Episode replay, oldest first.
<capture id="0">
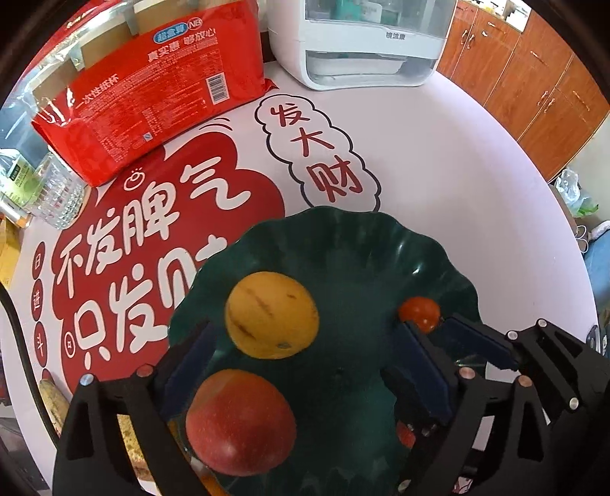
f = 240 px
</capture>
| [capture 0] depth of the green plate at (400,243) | 16.2 centimeters. |
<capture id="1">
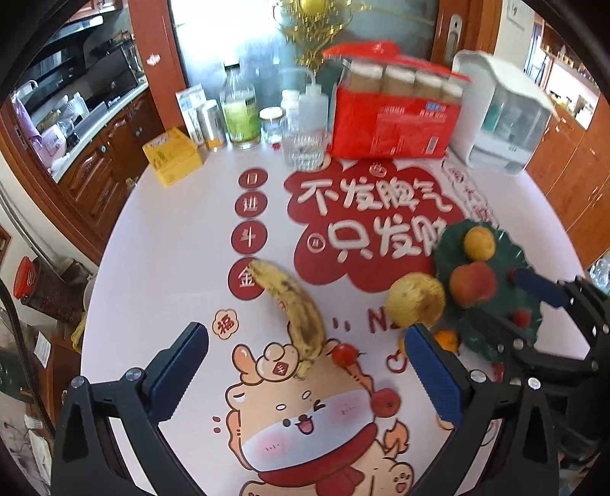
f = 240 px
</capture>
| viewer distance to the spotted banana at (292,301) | 25.2 centimeters. |
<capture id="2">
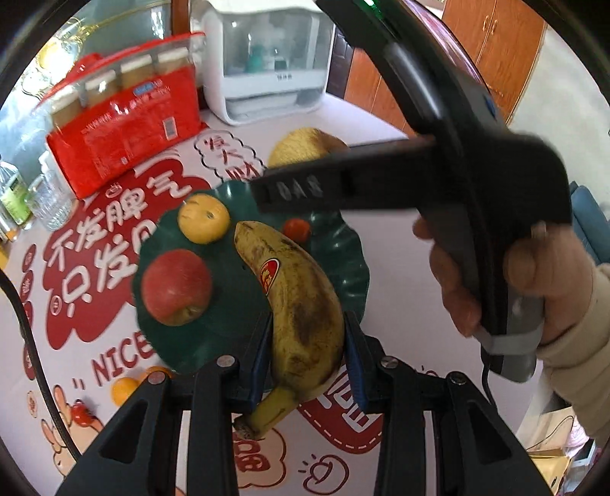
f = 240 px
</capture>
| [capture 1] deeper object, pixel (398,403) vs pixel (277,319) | Pixel (277,319). |
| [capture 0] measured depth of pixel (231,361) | 14.7 centimeters. |
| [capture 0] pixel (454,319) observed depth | 11.8 centimeters. |
